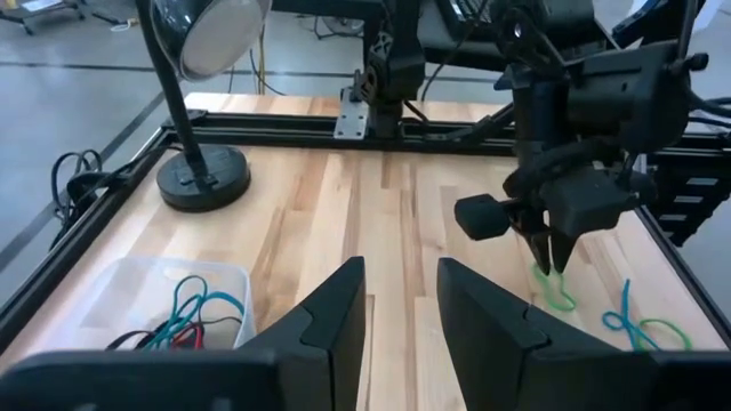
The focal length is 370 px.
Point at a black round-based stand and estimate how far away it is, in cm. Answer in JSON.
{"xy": [207, 193], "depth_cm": 49.8}
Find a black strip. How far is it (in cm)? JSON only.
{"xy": [21, 240], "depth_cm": 158.3}
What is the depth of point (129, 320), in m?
0.39
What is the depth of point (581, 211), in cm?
29.8
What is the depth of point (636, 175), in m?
0.35
